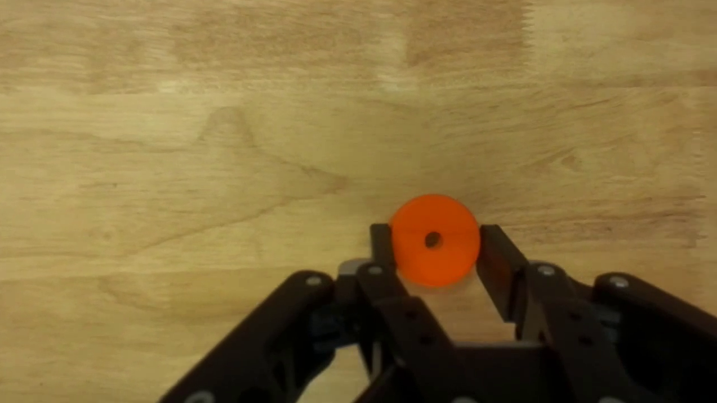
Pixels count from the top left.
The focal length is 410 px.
What's the distance to pixel (155, 159) from the camera position, in inches?
6.9
How far apart are pixel (221, 178) and pixel (379, 175) in real space, point to point, in inches?
2.7
Work out how far pixel (155, 159) is from pixel (699, 196). Measure in inches.
9.7
What is the depth value of pixel (489, 300), in inches?
7.3
Depth of pixel (379, 175) from the viewer, in inches?
7.2
How far from the camera would you say pixel (221, 178) is, in inches?
7.0
